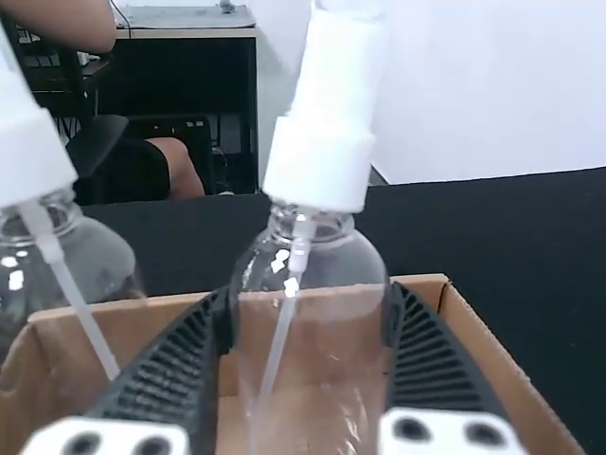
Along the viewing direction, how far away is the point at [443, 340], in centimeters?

10.1 cm

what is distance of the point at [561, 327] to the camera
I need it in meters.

0.229 m

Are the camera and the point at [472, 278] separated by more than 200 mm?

yep

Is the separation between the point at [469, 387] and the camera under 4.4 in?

yep

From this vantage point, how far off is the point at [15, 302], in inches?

4.1 in

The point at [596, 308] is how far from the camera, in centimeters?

24.1 cm

